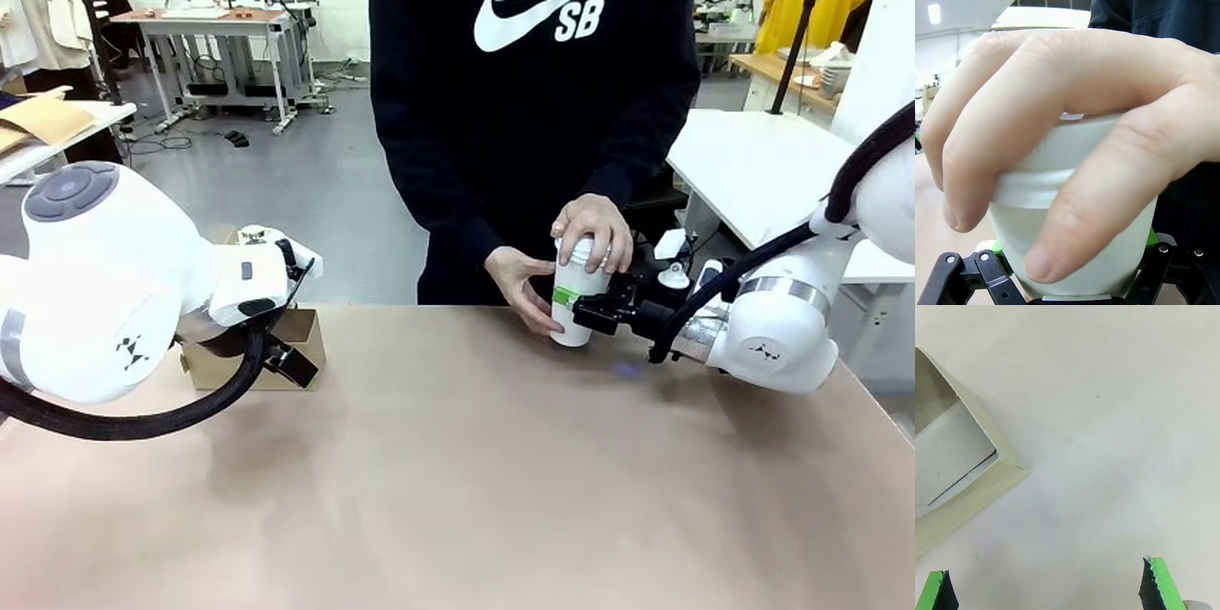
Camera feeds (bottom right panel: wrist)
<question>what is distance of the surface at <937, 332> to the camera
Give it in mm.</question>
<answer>Its depth is about 272 mm.</answer>
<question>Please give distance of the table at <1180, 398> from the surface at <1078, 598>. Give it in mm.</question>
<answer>Roughly 170 mm.</answer>
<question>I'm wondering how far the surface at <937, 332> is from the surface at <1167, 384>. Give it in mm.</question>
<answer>Somewhere around 203 mm.</answer>
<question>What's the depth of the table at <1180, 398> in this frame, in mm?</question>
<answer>Close to 249 mm.</answer>
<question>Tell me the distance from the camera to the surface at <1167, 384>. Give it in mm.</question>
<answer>The surface at <1167, 384> sits about 252 mm away.</answer>
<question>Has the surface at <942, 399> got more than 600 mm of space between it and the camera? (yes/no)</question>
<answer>no</answer>
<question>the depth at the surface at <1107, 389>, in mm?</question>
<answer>The camera is 253 mm from the surface at <1107, 389>.</answer>
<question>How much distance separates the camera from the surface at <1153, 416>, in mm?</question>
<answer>Around 247 mm.</answer>
